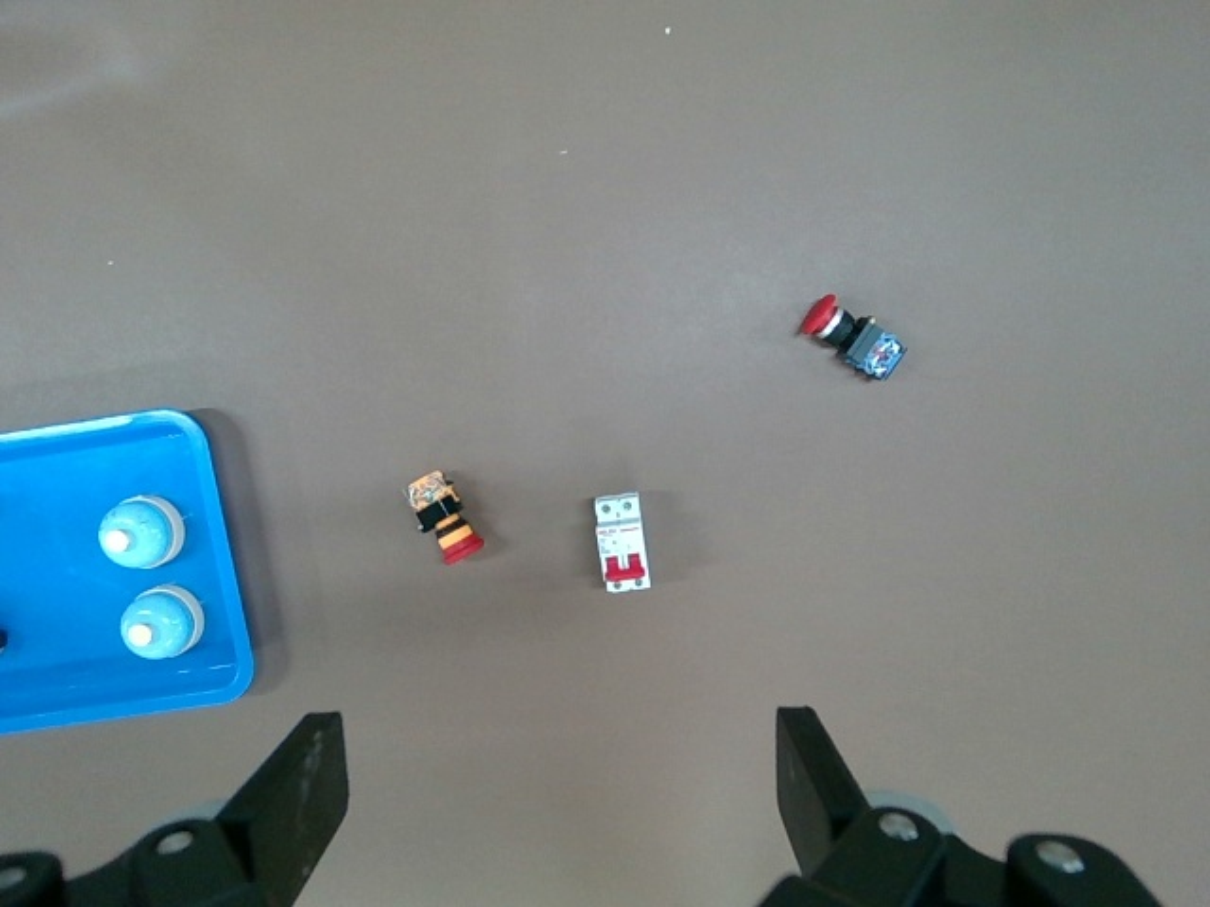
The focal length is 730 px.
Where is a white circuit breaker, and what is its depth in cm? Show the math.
Location: (619, 514)
Edge pixels: (614, 496), (628, 590)
Size in pixels = √((628 − 614)² + (590 − 496)²) = 95 px
Physical size ≈ 7.6 cm
Distance from the camera = focal length × physical size / size in pixels = 730 × 7.6 / 95 = 58.4 cm
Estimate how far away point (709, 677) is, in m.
0.65
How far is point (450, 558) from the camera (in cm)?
61.7
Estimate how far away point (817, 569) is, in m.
0.64
